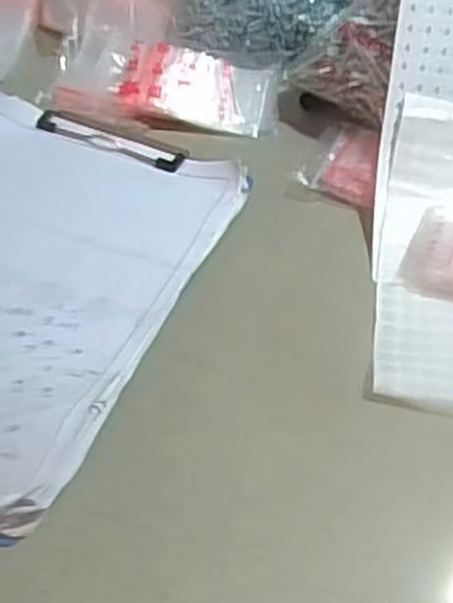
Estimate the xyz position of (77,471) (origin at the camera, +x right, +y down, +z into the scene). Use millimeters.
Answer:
(-81, 92, 396)

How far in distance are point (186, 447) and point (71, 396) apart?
0.229 feet

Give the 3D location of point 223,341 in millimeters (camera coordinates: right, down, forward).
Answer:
(-2, 26, 462)

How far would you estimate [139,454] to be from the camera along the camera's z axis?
41.1 cm

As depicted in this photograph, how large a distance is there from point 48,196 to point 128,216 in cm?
6.3

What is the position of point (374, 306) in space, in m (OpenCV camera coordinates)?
(0.093, 0.005, 0.483)

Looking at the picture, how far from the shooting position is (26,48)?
2.122 feet

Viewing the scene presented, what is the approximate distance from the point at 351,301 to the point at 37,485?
22.9 centimetres

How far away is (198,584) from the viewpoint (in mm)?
359

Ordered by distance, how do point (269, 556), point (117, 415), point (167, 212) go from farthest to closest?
point (167, 212)
point (117, 415)
point (269, 556)

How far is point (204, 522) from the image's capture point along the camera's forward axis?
38.2cm

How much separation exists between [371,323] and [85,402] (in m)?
0.184

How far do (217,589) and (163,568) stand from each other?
0.099 ft

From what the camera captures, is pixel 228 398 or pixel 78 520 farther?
pixel 228 398

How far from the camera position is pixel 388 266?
504 mm

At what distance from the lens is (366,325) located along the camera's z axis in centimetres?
47.3

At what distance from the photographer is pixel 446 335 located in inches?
18.46

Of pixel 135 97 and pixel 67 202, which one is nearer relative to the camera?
pixel 67 202

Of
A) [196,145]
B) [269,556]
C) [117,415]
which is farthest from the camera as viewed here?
[196,145]

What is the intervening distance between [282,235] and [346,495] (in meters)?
0.197

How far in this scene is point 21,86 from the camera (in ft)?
2.096

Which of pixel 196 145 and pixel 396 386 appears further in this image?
pixel 196 145

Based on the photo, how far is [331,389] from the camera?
17.36 inches
